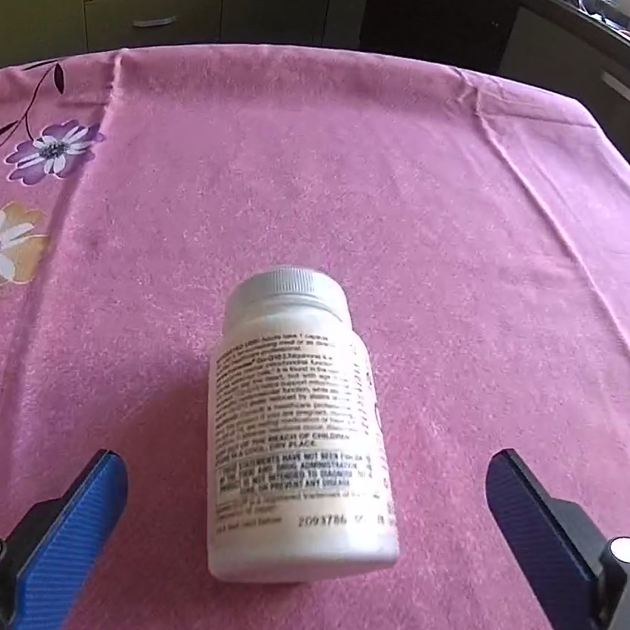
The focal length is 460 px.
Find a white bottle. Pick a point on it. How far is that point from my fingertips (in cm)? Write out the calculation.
Where the fingertips would meet: at (304, 450), depth: about 13.1 cm
White bottle: at (299, 489), depth: about 8.8 cm
Ahead = object depth - fingertip depth = 8.8 - 13.1 = -4.3 cm
Right of the fingertips: about -0.1 cm
Down from the fingertips: about -0.3 cm
Straight-line distance = sqrt(ahead^2 + right^2 + down^2) = sqrt((-4.3)^2 + (-0.1)^2 + (-0.3)^2) = 4.3 cm
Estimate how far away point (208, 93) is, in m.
0.26
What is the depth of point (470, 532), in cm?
12.9
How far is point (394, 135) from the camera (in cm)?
26.3
